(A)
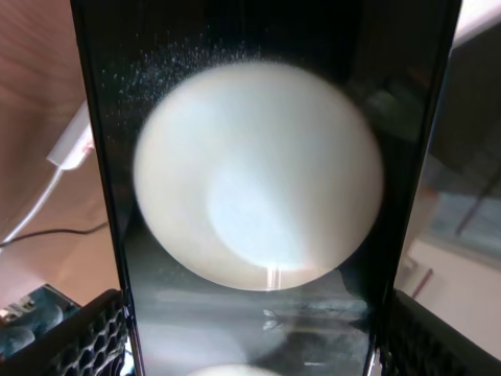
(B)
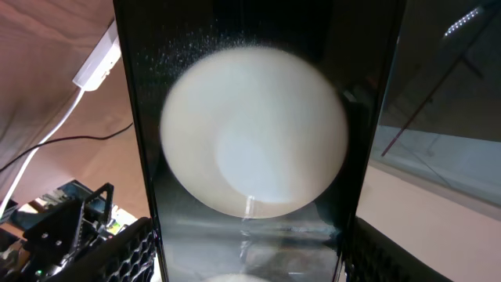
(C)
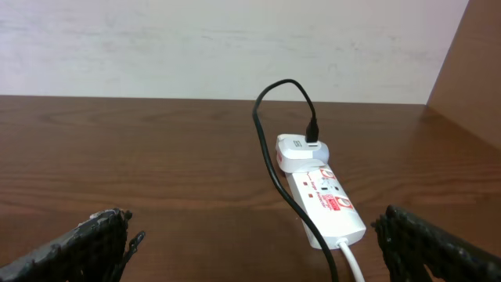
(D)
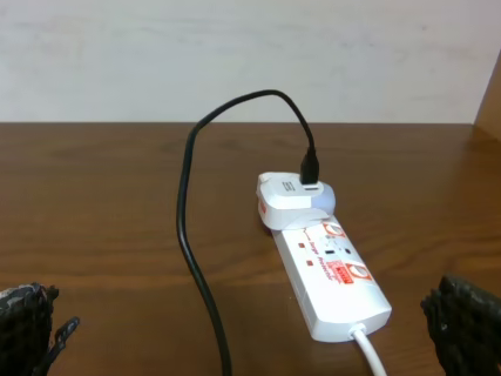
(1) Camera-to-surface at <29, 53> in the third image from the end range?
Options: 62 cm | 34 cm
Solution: 34 cm
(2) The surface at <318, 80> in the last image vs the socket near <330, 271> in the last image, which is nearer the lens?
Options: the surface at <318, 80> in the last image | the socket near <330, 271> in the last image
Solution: the socket near <330, 271> in the last image
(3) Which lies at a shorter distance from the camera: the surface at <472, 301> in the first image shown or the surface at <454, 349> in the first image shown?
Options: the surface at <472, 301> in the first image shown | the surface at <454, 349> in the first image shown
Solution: the surface at <454, 349> in the first image shown
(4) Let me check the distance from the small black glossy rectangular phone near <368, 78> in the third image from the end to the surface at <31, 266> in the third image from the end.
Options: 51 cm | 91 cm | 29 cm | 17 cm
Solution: 51 cm
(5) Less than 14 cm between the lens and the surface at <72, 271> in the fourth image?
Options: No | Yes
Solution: No
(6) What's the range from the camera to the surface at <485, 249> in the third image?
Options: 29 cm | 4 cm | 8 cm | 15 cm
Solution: 29 cm
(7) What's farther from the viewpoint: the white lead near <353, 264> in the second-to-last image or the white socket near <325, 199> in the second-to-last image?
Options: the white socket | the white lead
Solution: the white socket
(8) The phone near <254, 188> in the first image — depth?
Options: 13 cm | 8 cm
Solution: 8 cm
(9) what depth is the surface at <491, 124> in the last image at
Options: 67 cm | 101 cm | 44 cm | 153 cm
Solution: 67 cm
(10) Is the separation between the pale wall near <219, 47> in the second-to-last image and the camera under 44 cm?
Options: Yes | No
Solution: No
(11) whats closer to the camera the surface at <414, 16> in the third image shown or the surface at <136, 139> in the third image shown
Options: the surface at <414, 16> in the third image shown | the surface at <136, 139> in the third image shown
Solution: the surface at <136, 139> in the third image shown
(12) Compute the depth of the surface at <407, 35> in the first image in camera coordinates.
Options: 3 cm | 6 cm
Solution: 6 cm
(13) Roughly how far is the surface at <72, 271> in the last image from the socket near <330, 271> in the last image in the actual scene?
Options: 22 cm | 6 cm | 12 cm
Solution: 22 cm
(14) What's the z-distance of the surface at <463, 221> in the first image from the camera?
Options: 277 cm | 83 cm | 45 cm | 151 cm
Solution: 277 cm
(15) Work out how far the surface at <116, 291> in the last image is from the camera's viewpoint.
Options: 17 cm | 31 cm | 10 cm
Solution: 31 cm
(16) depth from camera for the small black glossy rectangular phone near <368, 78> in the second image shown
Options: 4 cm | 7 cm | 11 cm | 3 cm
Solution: 7 cm
